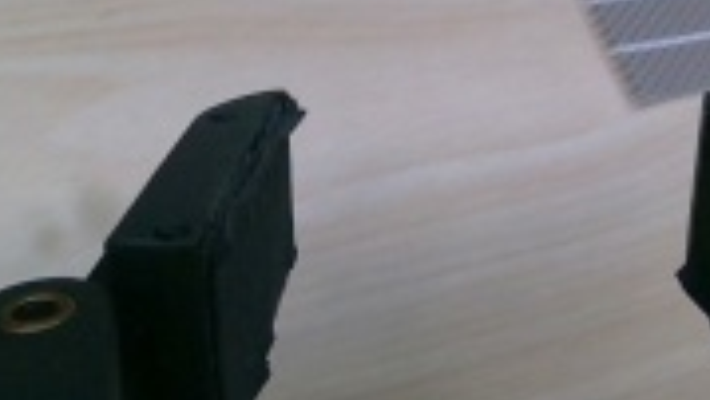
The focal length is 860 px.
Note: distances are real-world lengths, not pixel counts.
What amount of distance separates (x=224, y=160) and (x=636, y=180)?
91 millimetres

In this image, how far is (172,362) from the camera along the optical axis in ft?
0.26

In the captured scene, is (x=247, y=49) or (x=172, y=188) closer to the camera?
(x=172, y=188)

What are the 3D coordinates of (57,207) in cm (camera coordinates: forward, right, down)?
(14.6, -4.8, 0.1)

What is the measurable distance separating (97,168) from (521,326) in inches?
2.98

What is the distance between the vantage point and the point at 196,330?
7.7 cm

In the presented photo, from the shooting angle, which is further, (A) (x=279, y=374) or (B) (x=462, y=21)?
(B) (x=462, y=21)

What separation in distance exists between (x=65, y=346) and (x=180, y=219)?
1.5 cm

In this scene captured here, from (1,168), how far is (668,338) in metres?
0.11

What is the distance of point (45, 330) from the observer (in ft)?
0.23

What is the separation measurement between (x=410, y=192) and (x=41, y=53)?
0.07 m

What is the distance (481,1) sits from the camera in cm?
16.9

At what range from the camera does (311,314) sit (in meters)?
0.14

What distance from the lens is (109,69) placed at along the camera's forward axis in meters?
0.16

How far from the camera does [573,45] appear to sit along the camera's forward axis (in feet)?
0.54

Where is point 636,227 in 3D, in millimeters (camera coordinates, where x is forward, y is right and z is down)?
(150, 50, 5)

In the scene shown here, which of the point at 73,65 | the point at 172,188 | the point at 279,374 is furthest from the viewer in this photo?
the point at 73,65

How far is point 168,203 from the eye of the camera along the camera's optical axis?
0.08 meters

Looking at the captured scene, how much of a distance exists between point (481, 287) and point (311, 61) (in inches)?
2.07

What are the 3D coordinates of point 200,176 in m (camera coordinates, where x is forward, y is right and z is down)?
(0.087, -0.015, -0.003)

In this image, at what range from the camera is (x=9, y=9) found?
0.531ft

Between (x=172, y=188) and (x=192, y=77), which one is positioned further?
(x=192, y=77)

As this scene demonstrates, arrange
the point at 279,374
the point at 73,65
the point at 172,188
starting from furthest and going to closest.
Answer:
1. the point at 73,65
2. the point at 279,374
3. the point at 172,188
